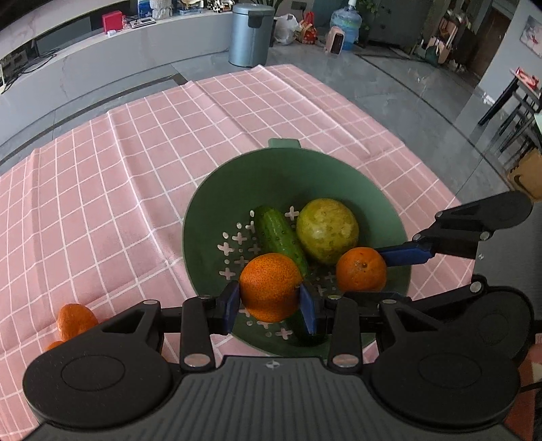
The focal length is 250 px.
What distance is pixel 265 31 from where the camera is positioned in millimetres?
1134

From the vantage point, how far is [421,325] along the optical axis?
7.5 centimetres

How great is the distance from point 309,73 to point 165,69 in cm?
90.7

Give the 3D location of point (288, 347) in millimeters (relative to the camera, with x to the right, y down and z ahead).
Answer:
(13, 99, 191)

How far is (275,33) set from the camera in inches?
61.06

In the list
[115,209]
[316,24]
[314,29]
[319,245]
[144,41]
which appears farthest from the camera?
[316,24]

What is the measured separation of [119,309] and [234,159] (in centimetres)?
18.8

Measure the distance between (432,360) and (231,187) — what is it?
0.218 metres

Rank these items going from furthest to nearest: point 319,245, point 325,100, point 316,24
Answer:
point 316,24, point 325,100, point 319,245

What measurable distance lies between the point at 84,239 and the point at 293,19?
6.750 ft

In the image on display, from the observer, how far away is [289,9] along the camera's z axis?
156.5 cm

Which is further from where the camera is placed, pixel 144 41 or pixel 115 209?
pixel 144 41

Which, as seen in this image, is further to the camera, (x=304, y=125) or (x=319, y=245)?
(x=304, y=125)

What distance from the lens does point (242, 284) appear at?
149 millimetres

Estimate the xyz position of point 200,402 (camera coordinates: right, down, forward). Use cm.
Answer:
(-1.6, 3.9, 4.4)

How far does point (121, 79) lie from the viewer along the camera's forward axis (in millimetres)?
1139

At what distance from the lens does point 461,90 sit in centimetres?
219.2

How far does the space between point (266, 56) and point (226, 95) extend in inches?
47.60

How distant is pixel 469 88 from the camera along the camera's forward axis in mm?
2494

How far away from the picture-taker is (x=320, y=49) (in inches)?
66.58

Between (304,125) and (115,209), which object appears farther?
(304,125)

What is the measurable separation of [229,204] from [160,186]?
11.5cm

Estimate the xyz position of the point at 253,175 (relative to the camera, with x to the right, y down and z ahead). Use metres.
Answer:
(-0.019, -0.051, 0.250)
